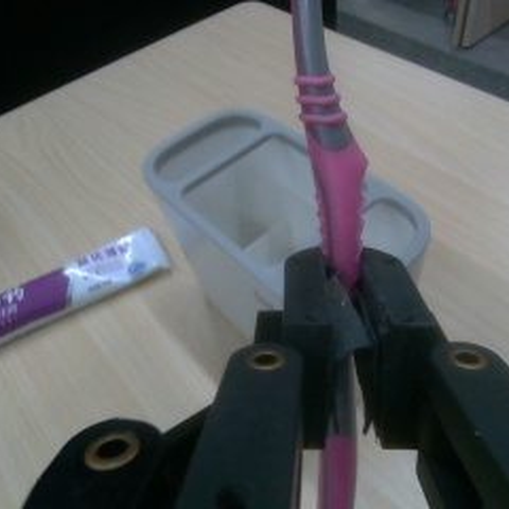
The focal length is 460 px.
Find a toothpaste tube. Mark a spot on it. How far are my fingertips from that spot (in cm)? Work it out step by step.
Where the fingertips would meet: at (332, 281), depth ≈ 11.2 cm
Toothpaste tube: at (130, 259), depth ≈ 33.9 cm
Ahead = object depth - fingertip depth = 33.9 - 11.2 = 22.7 cm
Right of the fingertips ≈ -13.1 cm
Down from the fingertips ≈ -0.2 cm
Total distance = √(ahead² + right² + down²) = √(22.7² + (-13.1)² + (-0.2)²) = 26.2 cm
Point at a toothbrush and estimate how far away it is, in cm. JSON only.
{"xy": [338, 160], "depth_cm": 8.9}
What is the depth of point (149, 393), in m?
0.288
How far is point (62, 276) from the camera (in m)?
0.322
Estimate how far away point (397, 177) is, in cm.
38.4
